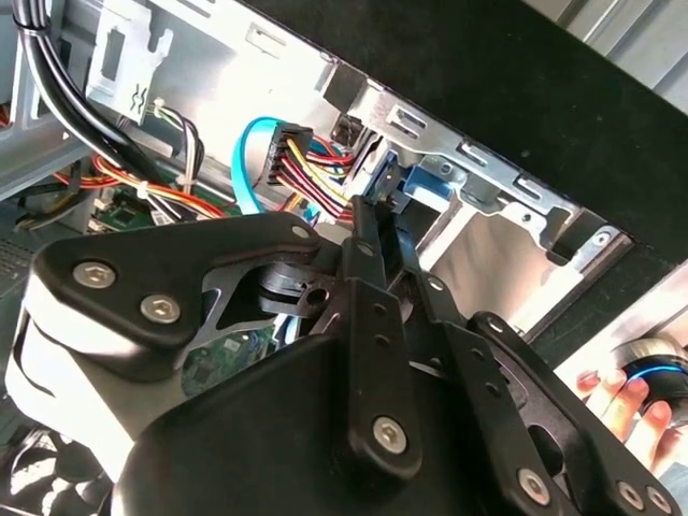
### how far is the point at <110, 384> from the point at <549, 255> in real life
Use centimetres. A rough figure will do. Reply in plain English.
The straight-line distance between the point at <549, 255> and the point at <110, 384> is 14 centimetres.

### For this image, is the camera closer to the point at <278, 421> or not, when compared with the point at <644, 460>? True or false?
true

### Identify the one closer to the camera: the point at <110, 384> or the point at <549, 255>. Reply in plain English.
Between the point at <110, 384> and the point at <549, 255>, the lens is nearest to the point at <110, 384>.

### How far does the camera sit from the point at <213, 464> in centimetres? A rough figure will do. Reply in plain English.
The range from the camera to the point at <213, 464> is 6 centimetres.

